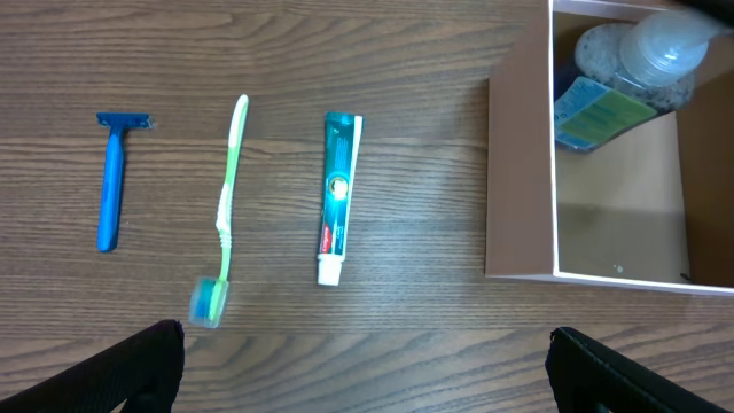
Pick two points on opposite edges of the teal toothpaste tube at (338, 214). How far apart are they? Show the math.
Real size ≈ 14.4 cm
Edge pixels: (335, 284), (344, 113)
Size in the image = √((344 - 335)² + (284 - 113)²) = 171 px
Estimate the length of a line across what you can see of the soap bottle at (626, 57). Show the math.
Real size ≈ 6.9 cm
Edge pixels: (610, 24), (655, 116)
Size in the image = √((655 - 610)² + (116 - 24)²) = 102 px
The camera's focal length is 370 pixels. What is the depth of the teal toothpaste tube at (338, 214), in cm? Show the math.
Distance = focal length × real size / size in the image = 370 × 14.4 / 171 = 31.2 cm
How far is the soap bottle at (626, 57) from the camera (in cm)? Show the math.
Distance = focal length × real size / size in the image = 370 × 6.9 / 102 = 25.0 cm
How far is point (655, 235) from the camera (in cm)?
32.6
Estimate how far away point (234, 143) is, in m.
0.309
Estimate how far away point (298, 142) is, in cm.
31.9
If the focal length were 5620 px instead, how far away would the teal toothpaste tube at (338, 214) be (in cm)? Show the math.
Distance = focal length × real size / size in the image = 5620 × 14.4 / 171 = 473.3 cm
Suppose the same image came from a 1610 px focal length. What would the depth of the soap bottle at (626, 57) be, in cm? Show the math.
Distance = focal length × real size / size in the image = 1610 × 6.9 / 102 = 108.9 cm
